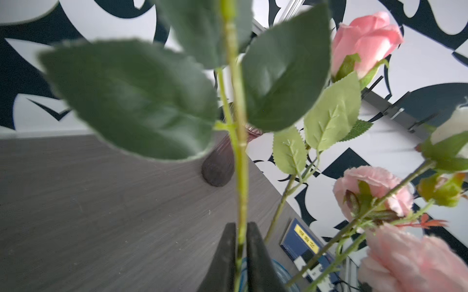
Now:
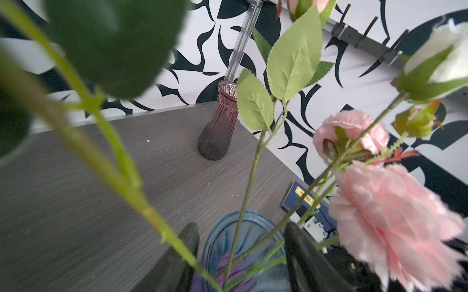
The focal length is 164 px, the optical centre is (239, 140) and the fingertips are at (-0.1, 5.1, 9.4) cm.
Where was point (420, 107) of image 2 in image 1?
[445, 176]
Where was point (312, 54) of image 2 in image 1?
[350, 112]
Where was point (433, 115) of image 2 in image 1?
[460, 188]
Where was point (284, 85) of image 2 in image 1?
[319, 135]
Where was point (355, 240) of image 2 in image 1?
out of view
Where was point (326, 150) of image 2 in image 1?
[349, 202]
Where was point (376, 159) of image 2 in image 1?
[401, 221]
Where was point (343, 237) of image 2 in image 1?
out of view
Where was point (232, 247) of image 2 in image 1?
out of view
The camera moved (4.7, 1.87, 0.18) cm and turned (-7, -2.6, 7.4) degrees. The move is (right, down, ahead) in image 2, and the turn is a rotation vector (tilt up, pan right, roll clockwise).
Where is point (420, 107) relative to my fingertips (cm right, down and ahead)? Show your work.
Match in image 1: (445, 176)
Lens distortion: small
Without the rotation = (445, 176) rotated by (7, 2.6, -7.4) degrees = (465, 129)
Shift in x = 465 − 420 = 45 px
Pixels from centre = 465 − 239 = 226 px
Depth = (focal length × move right − pixels from centre × move ahead) / shift = (164 × 4.7 − 226 × 0.18) / 45 = (770.8 − 40.68) / 45 = 730.12 / 45 = 16.2 cm
Right of the camera ≈ 17.9 cm
Down from the camera ≈ -3.0 cm
Offset = (right, down, depth) − fingertips = (17.9, -3.0, 16.2) − (-0.1, 5.1, 9.4) = (18.0, -8.1, 6.8) cm
Between the fingers? no
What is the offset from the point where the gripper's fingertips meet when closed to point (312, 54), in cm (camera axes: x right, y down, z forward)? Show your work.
Match in image 1: (350, 112)
Lens distortion: small
Without the rotation = (350, 112) rotated by (7, 2.6, -7.4) degrees = (359, 74)
Shift in x = 359 − 312 = 47 px
Pixels from centre = 359 − 239 = 120 px
Depth = (focal length × move right − pixels from centre × move ahead) / shift = (164 × 4.7 − 120 × 0.18) / 47 = (770.8 − 21.6) / 47 = 749.2 / 47 = 15.9 cm
Right of the camera ≈ 7.1 cm
Down from the camera ≈ -7.7 cm
Offset = (right, down, depth) − fingertips = (7.1, -7.7, 15.9) − (-0.1, 5.1, 9.4) = (7.2, -12.8, 6.5) cm
Between the fingers? no
